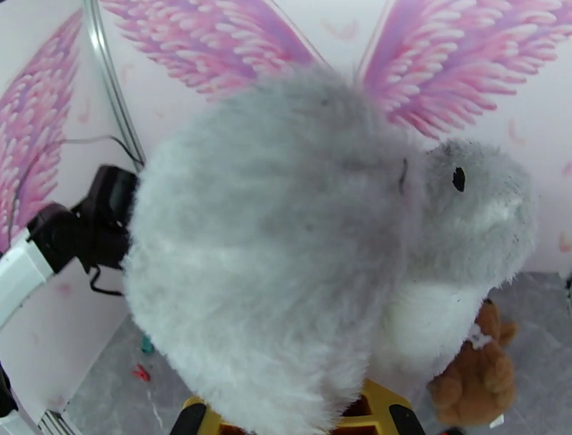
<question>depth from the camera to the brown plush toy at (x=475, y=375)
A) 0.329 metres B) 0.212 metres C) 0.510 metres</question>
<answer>A</answer>
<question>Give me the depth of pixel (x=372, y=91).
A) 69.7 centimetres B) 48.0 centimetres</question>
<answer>B</answer>
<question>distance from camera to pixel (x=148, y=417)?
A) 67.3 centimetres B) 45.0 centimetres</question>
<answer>B</answer>
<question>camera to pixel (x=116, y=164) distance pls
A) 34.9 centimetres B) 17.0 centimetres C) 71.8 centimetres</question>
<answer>C</answer>
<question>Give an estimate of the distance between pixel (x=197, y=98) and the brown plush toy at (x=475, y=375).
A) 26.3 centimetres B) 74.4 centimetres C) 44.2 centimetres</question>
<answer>B</answer>
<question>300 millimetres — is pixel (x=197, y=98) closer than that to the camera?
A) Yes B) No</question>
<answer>B</answer>
